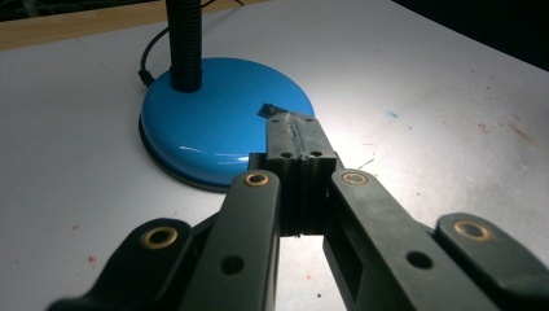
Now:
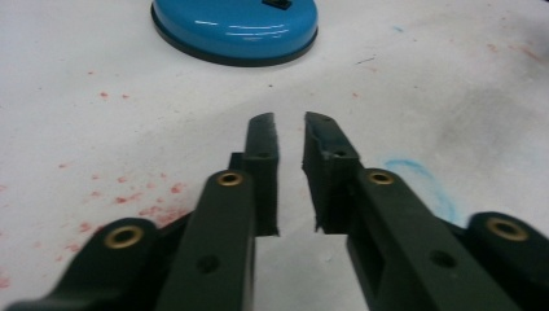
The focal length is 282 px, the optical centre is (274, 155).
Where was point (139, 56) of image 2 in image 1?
[127, 191]
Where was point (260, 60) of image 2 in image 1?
hidden
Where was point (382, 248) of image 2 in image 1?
on the gripper
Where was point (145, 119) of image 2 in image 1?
hidden
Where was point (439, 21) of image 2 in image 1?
[430, 98]
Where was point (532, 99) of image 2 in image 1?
[531, 193]
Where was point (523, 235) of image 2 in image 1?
on the gripper
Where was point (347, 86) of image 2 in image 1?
hidden
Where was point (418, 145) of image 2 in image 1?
hidden
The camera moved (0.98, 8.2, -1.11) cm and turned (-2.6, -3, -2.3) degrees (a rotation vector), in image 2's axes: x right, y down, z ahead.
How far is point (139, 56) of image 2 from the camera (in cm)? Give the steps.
Match in image 1: (127, 191)
Lens distortion: small
Corrected for the turn = (127, 191) rotated by (2.6, 3, 2.3) degrees = (145, 172)
Disparity in y = 172 - 56 = 116 px
Pixels from centre = 172 - 155 = 17 px
Depth = (focal length * move down - pixels from centre * move ahead) / disparity = (282 * 8.2 - 17 * (-1.11)) / 116 = (2312.4 - (-18.87)) / 116 = 2331.27 / 116 = 20.1 cm
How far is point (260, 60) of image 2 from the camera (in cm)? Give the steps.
Match in image 1: hidden, so can't triangulate
Depth by eye ≈ 21.2 cm
